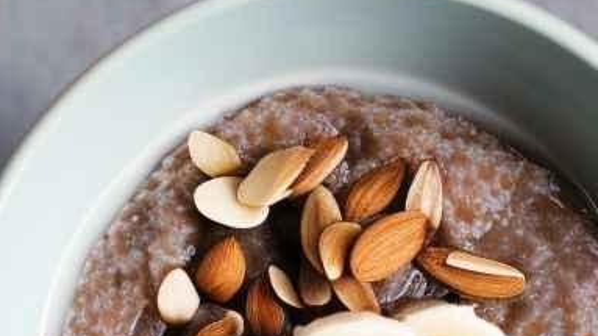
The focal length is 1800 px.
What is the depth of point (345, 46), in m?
0.401
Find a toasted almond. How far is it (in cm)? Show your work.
Position in the image: (472, 274)
Edge pixels: (417, 257), (523, 288)
Apparent span = sqrt((523 - 417)^2 + (288 - 257)^2) = 110 px
Actual span: about 2.4 cm
Depth = focal length * actual span / apparent span = 1800 * 2.4 / 110 = 39.3 cm
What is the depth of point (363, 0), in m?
0.385
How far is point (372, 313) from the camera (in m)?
0.384
